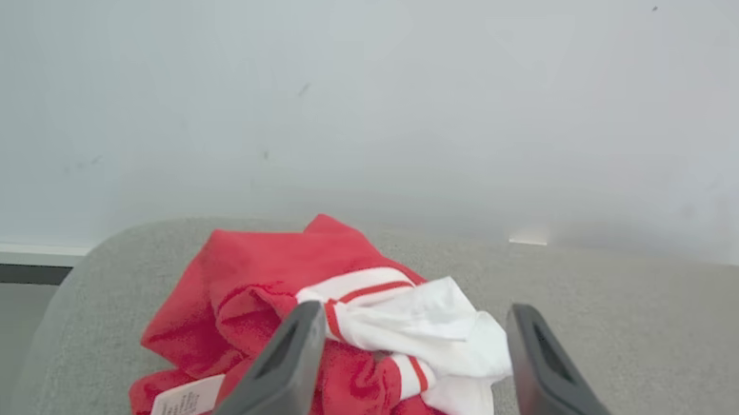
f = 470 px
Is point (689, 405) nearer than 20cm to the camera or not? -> no
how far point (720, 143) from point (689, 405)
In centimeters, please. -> 40.2cm
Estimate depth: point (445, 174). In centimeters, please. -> 54.7cm
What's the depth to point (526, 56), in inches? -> 18.5in
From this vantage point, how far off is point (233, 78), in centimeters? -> 46.2cm
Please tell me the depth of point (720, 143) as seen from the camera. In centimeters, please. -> 55.0cm
